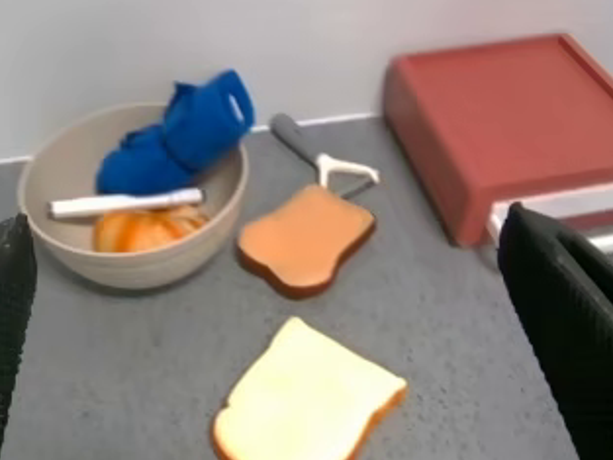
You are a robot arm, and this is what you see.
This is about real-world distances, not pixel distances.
As the crow flies, the point at <322, 149> to the point at <134, 151> is 0.225 meters.
The range from the camera to the point at <335, 81> is 0.716 meters.
The nearer to the camera, of the point at <557, 190> and the point at <322, 149>, is the point at <557, 190>.
The point at <322, 300> sits 0.569 meters from the camera.
Taking depth into account, the point at <322, 300> and the point at <557, 190> are 0.225 meters apart.
